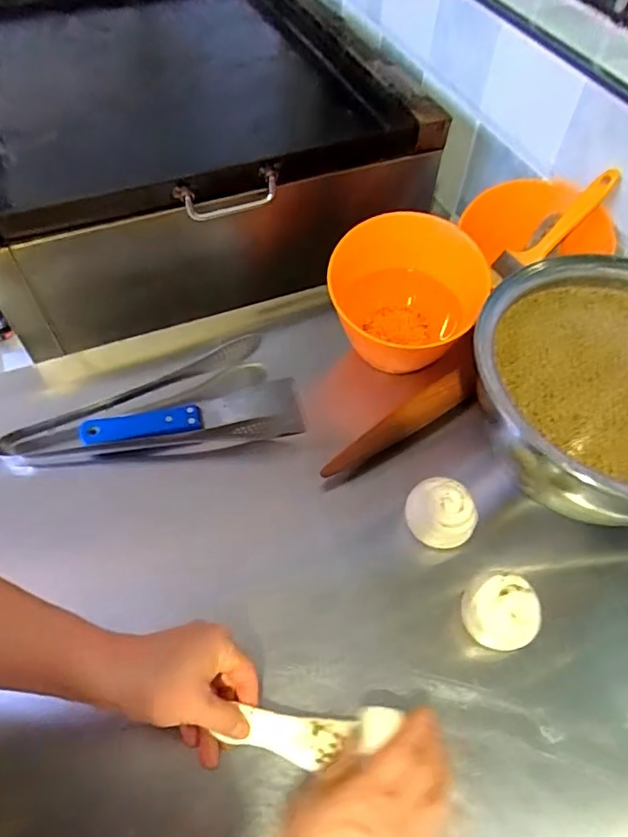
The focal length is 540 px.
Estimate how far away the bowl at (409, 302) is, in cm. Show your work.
Edge pixels: (326, 284), (491, 284)
Actual size ≈ 18.0 cm
Size in pixels = 491 − 326 = 165 px
Depth = focal length × actual size ÷ size in pixels = 540 × 18.0 ÷ 165 = 58.9 cm
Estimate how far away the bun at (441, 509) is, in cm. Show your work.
Edge pixels: (404, 513), (477, 513)
Actual size ≈ 6.7 cm
Size in pixels = 477 − 404 = 73 px
Depth = focal length × actual size ÷ size in pixels = 540 × 6.7 ÷ 73 = 49.6 cm
